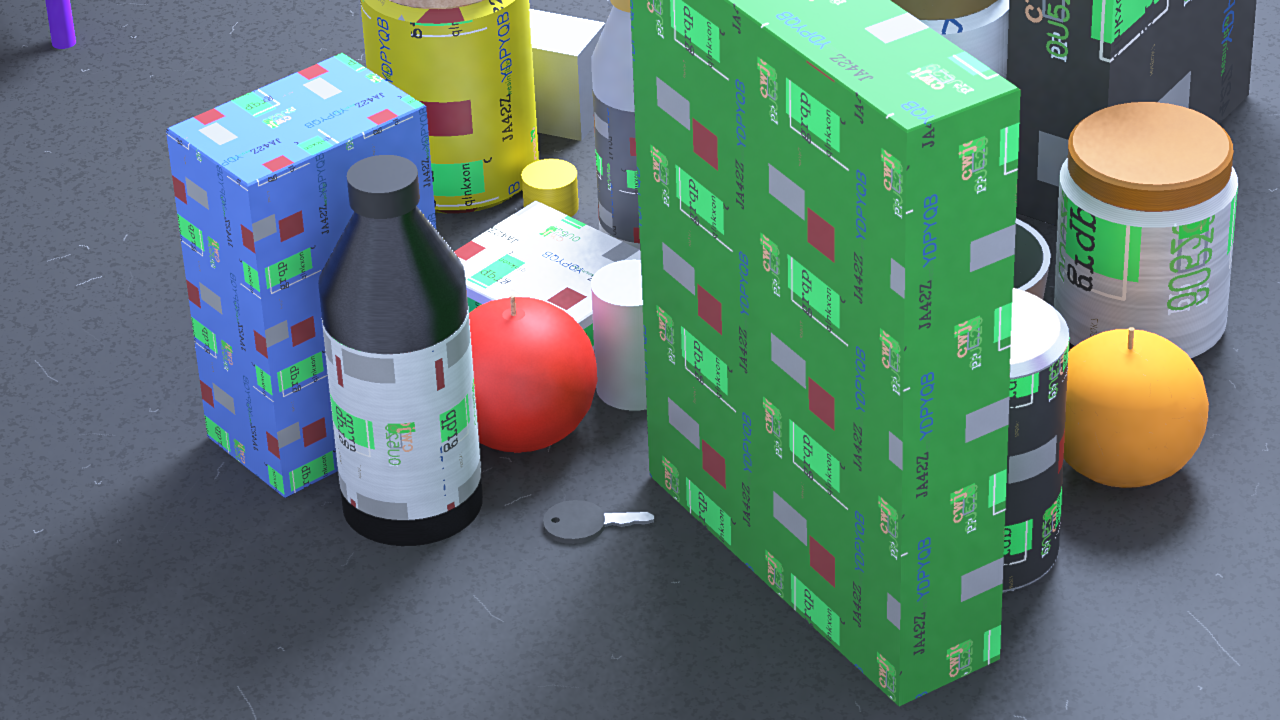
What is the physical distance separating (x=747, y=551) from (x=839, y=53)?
0.910 feet

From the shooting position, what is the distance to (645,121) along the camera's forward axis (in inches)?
56.22

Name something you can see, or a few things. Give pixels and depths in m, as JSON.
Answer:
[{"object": "bottle", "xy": [399, 365], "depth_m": 1.454}, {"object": "key", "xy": [585, 521], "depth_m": 1.517}]

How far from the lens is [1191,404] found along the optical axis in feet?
4.905

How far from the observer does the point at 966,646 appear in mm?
1418

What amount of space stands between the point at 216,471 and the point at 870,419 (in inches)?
14.05

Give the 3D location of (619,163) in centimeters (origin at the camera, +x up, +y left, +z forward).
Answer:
(9.5, 1.0, 165.2)

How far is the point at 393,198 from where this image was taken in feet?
4.677

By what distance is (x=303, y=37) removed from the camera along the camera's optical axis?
188.0 centimetres

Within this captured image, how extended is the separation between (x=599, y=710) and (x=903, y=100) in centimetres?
30.8

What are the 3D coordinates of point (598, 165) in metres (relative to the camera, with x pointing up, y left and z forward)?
(0.095, 0.020, 1.668)

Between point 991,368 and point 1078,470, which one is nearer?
point 991,368

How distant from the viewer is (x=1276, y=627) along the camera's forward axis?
1.447 metres

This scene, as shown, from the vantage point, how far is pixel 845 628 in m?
1.430

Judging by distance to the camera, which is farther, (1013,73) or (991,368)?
(1013,73)

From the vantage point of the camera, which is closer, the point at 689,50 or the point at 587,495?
the point at 689,50

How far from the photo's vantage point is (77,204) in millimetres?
1749

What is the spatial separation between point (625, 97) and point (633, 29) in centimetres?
22.0
